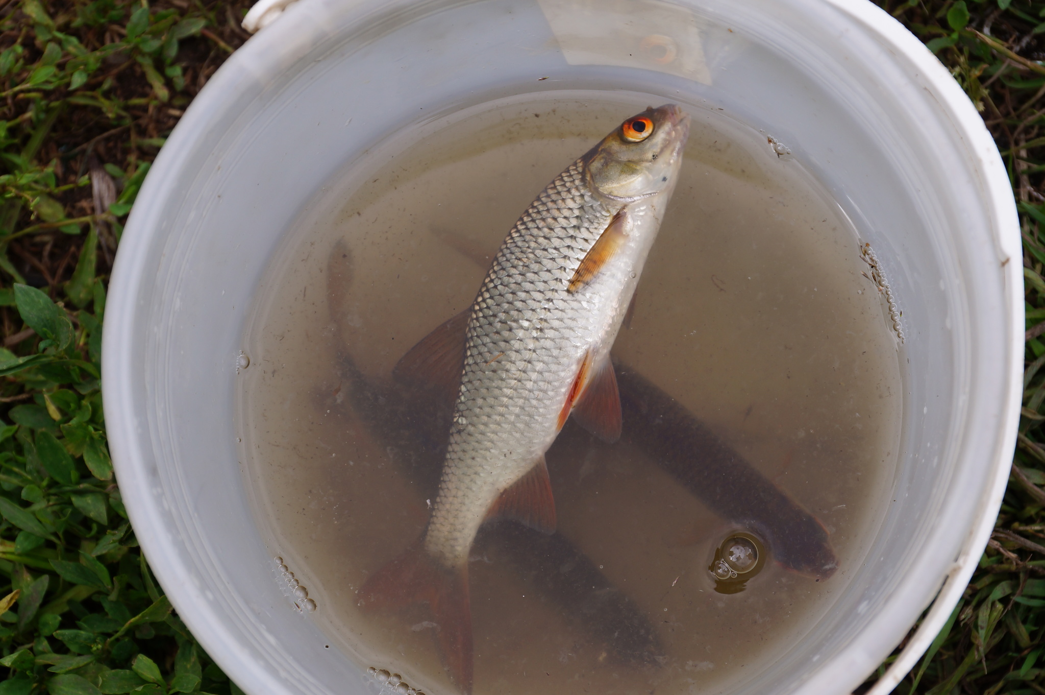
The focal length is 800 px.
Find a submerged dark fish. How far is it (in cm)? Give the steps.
Location: (509, 537)
Edges: (327, 274), (641, 663)
Apparent size = √((641 − 327)² + (663 − 274)²) = 500 px
True size ≈ 19.0 cm
Distance from the camera = focal length × true size / apparent size = 800 × 19.0 / 500 = 30.4 cm
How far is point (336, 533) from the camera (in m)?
0.311
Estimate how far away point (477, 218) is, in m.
0.332
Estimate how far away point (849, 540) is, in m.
0.296
